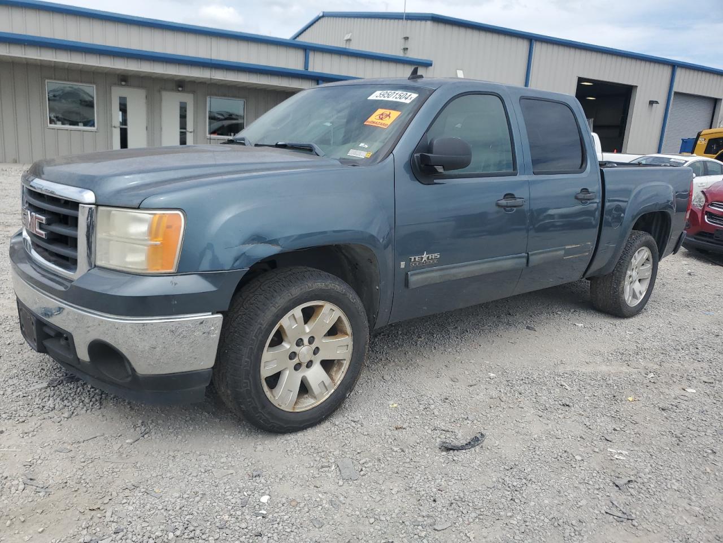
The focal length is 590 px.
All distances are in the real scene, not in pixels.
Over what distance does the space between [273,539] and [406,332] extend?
2539mm

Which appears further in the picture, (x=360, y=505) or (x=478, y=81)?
(x=478, y=81)

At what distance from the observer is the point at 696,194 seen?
9086 millimetres

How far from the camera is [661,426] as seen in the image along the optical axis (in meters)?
3.36

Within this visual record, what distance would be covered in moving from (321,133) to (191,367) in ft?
5.88

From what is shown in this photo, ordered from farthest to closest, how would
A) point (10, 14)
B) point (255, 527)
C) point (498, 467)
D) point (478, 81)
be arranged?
point (10, 14)
point (478, 81)
point (498, 467)
point (255, 527)

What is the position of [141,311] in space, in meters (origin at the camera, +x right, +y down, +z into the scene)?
(-0.91, 0.17, 2.43)

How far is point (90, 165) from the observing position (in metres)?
2.85

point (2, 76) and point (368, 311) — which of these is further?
point (2, 76)

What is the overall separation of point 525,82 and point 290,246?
21.1 m

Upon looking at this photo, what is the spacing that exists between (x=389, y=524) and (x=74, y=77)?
52.6 feet

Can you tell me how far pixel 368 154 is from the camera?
3.30m

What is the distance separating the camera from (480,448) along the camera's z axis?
3006 mm

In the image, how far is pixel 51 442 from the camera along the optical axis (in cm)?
279

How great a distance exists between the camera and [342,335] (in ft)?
10.2

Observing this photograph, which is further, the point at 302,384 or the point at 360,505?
the point at 302,384

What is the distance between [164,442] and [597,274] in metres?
3.82

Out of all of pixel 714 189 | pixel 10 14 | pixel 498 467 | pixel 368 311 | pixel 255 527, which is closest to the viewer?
pixel 255 527

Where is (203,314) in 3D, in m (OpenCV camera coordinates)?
(-0.69, 0.19, 2.55)

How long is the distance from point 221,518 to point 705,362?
12.5 feet

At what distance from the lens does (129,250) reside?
246cm

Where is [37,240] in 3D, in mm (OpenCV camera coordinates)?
(-1624, -157, 2934)

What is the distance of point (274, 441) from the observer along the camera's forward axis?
295 centimetres
